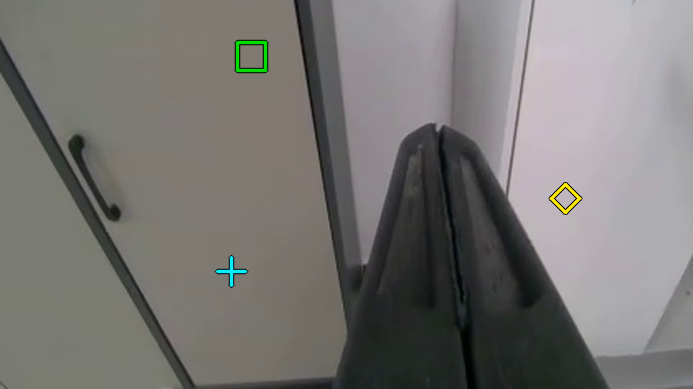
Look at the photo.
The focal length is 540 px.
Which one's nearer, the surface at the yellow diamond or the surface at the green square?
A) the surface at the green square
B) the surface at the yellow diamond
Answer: A) the surface at the green square
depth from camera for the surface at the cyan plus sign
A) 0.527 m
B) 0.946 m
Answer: A) 0.527 m
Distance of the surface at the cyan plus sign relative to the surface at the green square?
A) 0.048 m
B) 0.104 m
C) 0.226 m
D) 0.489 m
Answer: C) 0.226 m
